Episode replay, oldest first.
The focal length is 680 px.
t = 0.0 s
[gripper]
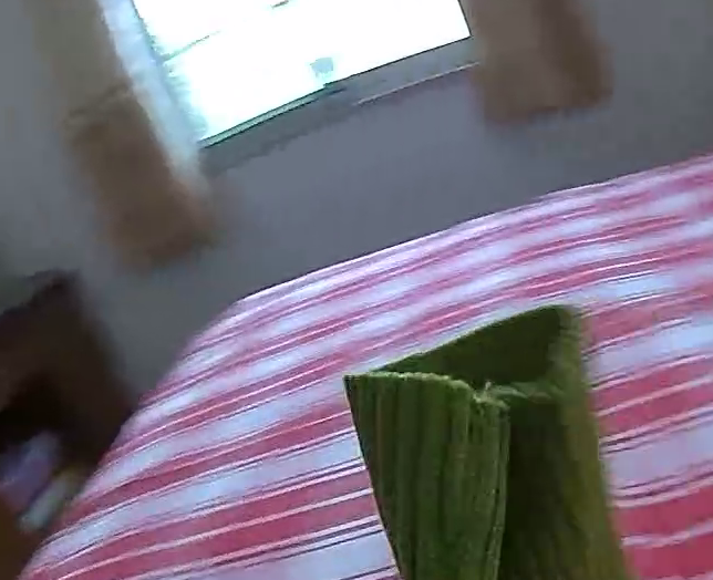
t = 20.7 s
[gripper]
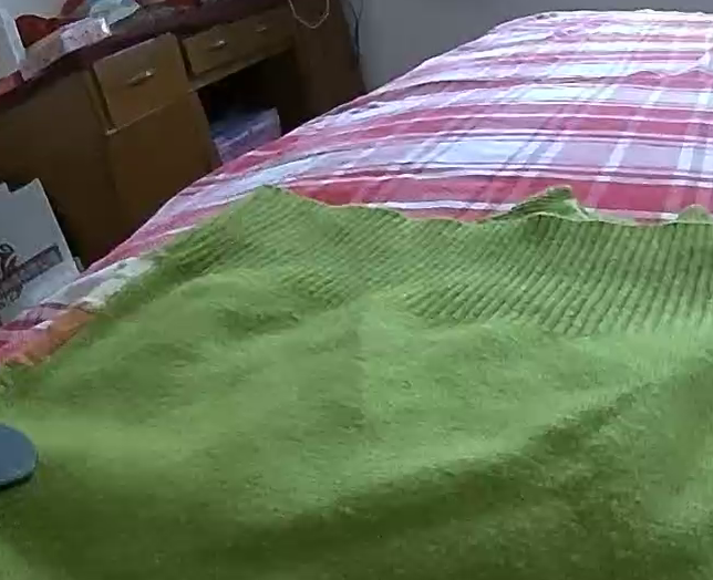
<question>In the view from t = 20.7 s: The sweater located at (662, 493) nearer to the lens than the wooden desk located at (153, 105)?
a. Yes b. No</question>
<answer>a.</answer>
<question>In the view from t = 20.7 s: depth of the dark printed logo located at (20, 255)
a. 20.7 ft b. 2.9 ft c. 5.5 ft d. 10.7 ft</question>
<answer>c.</answer>
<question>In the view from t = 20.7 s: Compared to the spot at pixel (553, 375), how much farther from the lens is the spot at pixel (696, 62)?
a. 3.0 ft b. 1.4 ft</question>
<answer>b.</answer>
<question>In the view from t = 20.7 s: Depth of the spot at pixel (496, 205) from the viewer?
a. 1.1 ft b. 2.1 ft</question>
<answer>a.</answer>
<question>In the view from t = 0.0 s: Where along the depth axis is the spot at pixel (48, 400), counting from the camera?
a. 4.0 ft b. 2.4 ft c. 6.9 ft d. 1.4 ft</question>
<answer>c.</answer>
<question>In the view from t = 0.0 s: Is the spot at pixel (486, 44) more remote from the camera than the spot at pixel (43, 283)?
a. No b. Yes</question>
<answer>a.</answer>
